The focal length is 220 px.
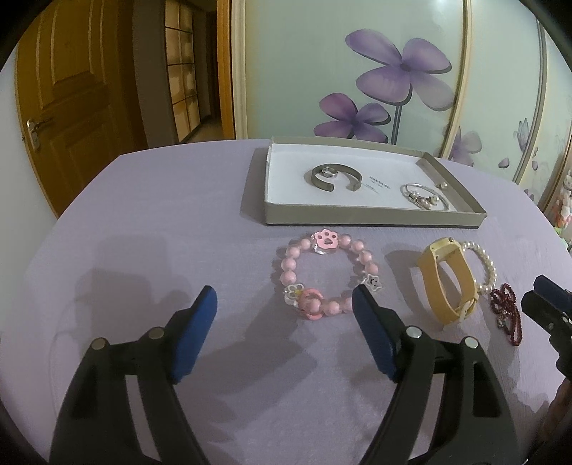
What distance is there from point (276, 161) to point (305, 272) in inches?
7.59

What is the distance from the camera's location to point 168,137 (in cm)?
198.0

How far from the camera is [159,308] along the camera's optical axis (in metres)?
0.144

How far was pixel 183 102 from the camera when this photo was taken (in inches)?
87.95

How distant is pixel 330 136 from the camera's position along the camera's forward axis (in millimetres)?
700

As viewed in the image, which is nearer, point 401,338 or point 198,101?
point 401,338

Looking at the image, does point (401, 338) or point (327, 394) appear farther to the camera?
point (327, 394)

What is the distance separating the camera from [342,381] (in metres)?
0.113

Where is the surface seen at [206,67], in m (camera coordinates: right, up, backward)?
(-1.189, 2.498, -2.459)

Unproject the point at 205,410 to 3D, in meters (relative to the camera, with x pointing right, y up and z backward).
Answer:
(-0.049, -0.108, -0.095)

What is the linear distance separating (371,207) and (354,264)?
0.193 ft

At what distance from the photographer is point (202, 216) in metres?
0.223

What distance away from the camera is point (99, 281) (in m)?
0.153

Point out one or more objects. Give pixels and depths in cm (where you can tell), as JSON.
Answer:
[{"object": "purple cloth", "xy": [161, 222], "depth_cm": 21.5}, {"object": "dark cuff", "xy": [334, 175], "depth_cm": 28.2}, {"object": "shallow grey box", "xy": [375, 216], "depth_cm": 20.4}, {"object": "small stud", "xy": [442, 184], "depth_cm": 28.5}, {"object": "pink bead bracelet", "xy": [323, 273]}]

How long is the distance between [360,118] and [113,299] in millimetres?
792

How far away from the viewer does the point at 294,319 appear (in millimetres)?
145

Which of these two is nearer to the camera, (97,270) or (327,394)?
(327,394)

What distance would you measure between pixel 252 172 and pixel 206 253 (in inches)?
5.84
